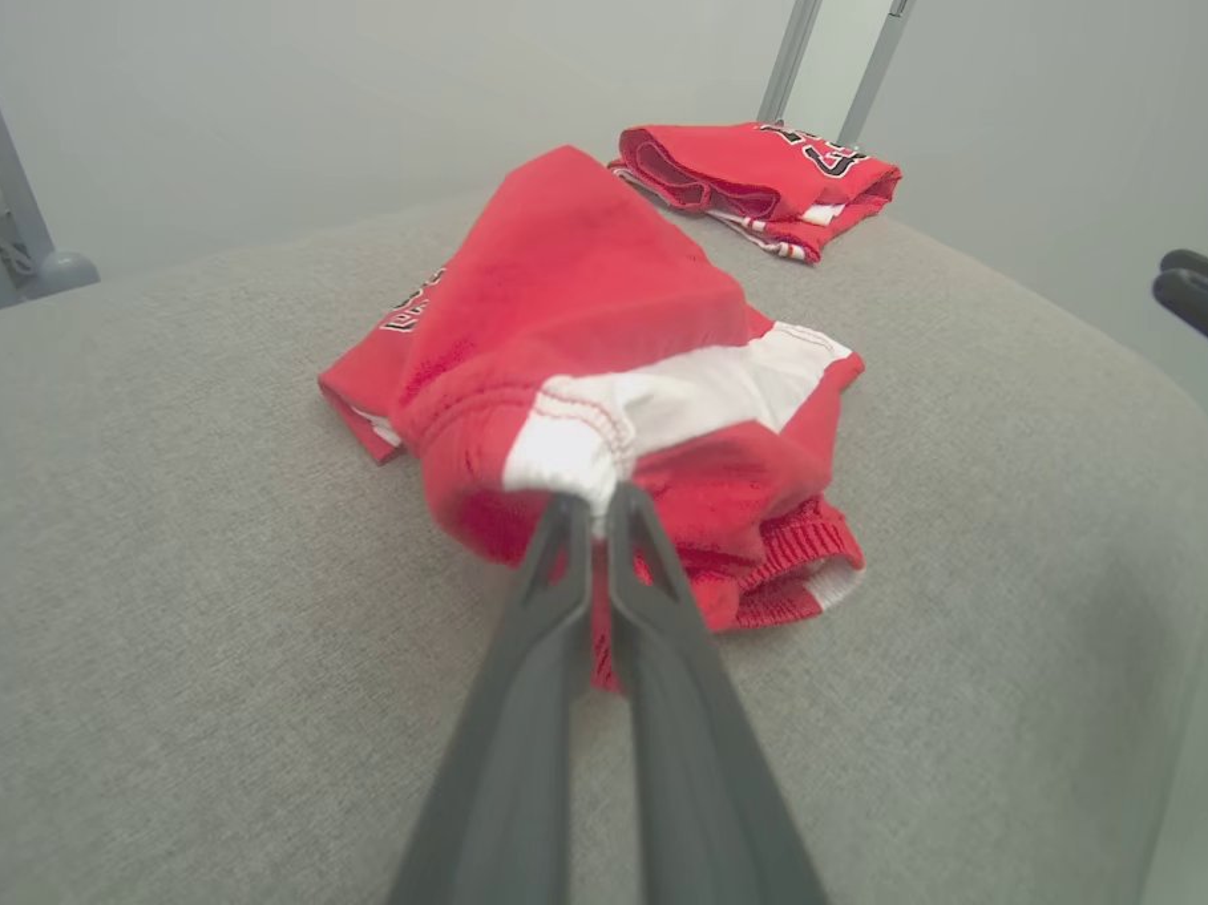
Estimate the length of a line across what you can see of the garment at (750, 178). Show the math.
True span ≈ 20.2 cm
Edges: (622, 134), (863, 218)
Apparent span = √((863 - 622)² + (218 - 134)²) = 255 px
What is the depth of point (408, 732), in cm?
18.3
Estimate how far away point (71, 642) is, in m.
0.18
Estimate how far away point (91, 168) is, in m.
0.50
